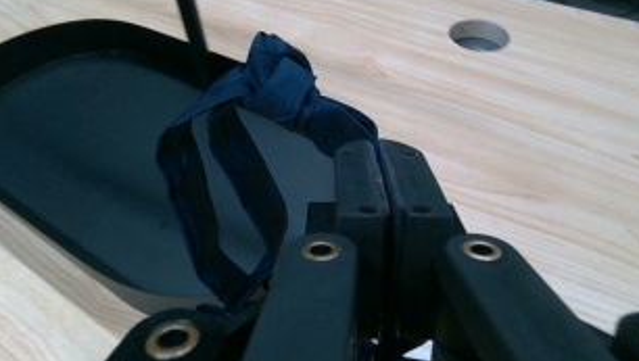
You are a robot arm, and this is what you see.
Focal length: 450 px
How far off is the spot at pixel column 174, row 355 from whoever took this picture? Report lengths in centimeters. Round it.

About 6 centimeters

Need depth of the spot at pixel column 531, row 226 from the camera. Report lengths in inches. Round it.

About 10 inches

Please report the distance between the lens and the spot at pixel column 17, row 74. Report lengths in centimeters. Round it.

About 35 centimeters

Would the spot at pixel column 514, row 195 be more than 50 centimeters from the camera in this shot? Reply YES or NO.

NO

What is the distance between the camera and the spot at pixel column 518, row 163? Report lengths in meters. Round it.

About 0.27 meters

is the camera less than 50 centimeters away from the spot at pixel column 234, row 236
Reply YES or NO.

YES

